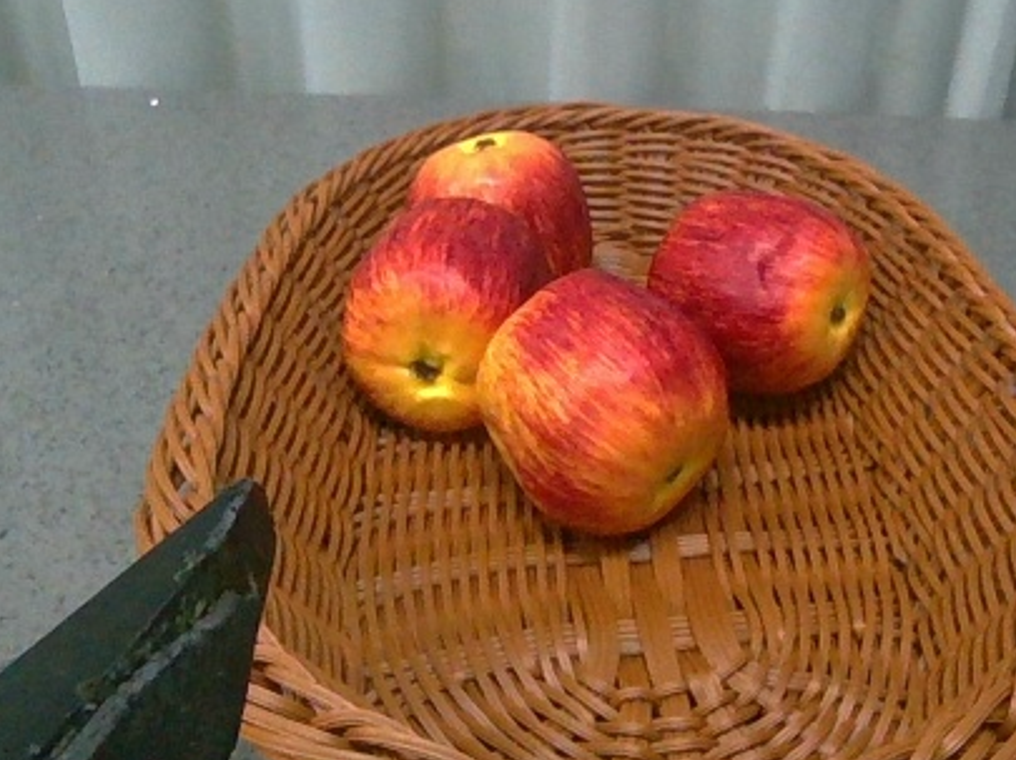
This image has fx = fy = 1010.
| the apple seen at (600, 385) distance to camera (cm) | 25.9 |
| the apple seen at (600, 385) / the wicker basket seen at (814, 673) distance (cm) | 9.0 |
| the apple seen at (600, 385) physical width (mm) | 67 |
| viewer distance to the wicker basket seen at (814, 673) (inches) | 9.8 |
